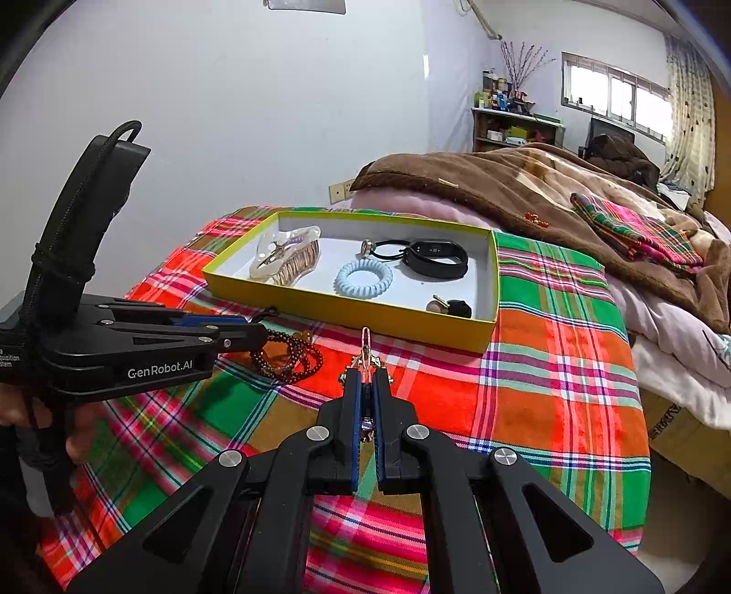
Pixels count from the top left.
Please verify whether the lens is less than 80 cm from the surface at (x=470, y=204). (Y/N)
Answer: Y.
From this vantage point, how far off is the surface at (x=335, y=126)?
Answer: 105.9 cm.
Report the depth value at the surface at (x=286, y=481).
Answer: 5.4 cm.
From the camera's point of view, which is nearer: the surface at (x=468, y=320) or the surface at (x=364, y=183)?
Answer: The surface at (x=468, y=320).
Estimate depth: the surface at (x=267, y=283).
Answer: 24.5 cm.
Along the viewing direction, how far away is the surface at (x=297, y=294)?
Answer: 22.0 cm.
